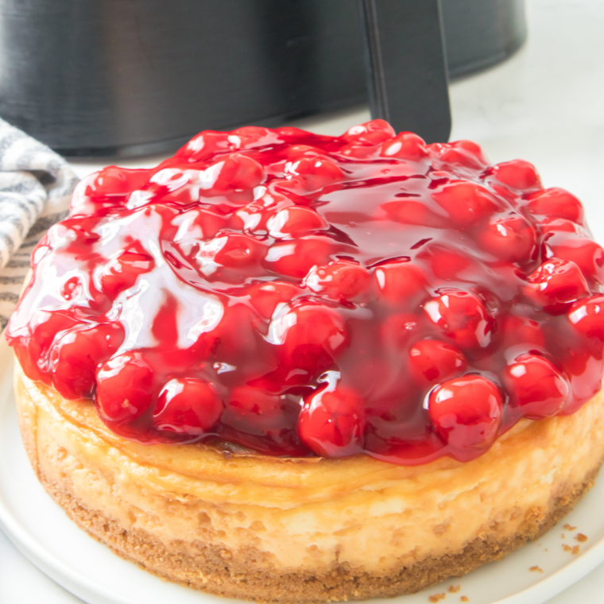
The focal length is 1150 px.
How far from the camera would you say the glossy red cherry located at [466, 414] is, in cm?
29.1 cm
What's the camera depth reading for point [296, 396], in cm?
30.0 cm
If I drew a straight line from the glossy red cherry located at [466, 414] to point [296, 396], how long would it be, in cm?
4.4 cm
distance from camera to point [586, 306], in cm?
31.7 cm
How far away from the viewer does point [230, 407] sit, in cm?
29.9 cm
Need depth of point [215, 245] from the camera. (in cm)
33.4 cm
